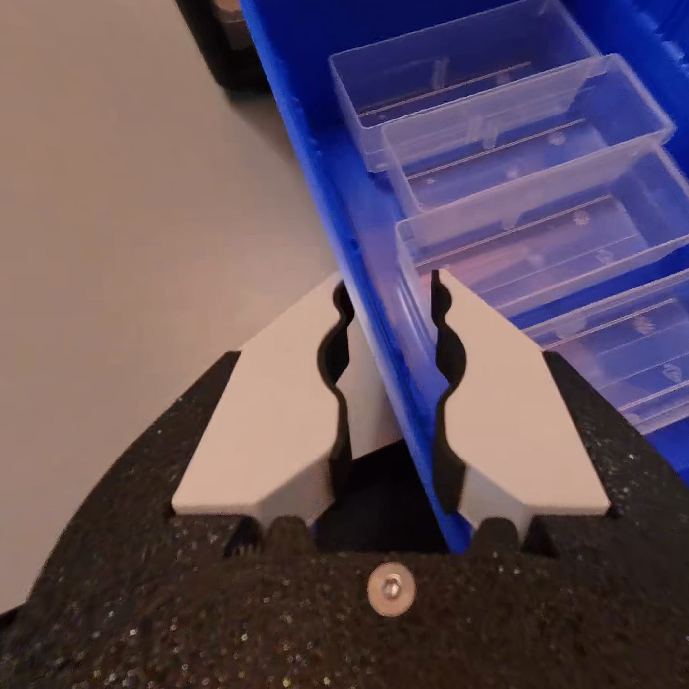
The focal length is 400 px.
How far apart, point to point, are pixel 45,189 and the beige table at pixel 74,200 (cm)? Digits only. 2.1
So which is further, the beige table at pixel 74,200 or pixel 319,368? beige table at pixel 74,200
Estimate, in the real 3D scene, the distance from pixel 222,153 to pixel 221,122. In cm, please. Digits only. 2.4
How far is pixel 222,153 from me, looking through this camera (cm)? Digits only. 25.4
